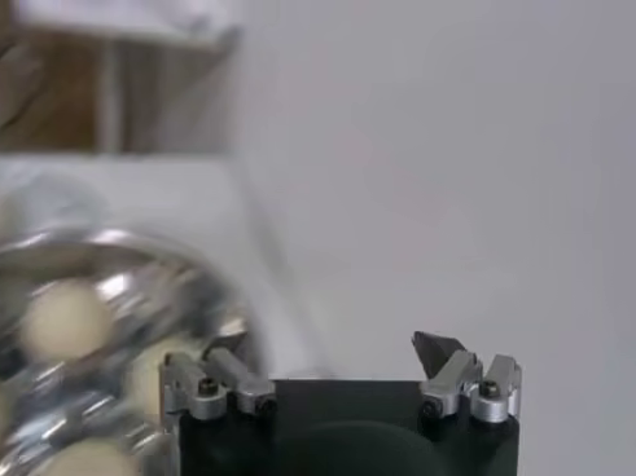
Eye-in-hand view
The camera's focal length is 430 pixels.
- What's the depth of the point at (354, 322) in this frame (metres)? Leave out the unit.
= 0.65
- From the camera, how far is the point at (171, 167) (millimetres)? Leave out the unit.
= 736
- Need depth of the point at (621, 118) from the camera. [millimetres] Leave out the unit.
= 305
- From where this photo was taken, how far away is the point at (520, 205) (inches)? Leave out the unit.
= 15
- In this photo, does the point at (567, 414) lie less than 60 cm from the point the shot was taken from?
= Yep.
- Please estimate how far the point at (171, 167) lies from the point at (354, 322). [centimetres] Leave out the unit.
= 41
